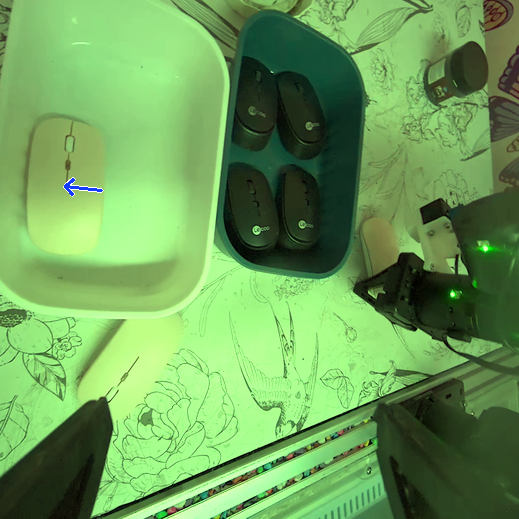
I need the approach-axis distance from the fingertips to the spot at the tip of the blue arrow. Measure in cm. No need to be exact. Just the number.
19
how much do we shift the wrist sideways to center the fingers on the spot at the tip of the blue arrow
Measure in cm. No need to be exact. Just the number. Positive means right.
-15
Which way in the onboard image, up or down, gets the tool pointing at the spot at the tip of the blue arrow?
up
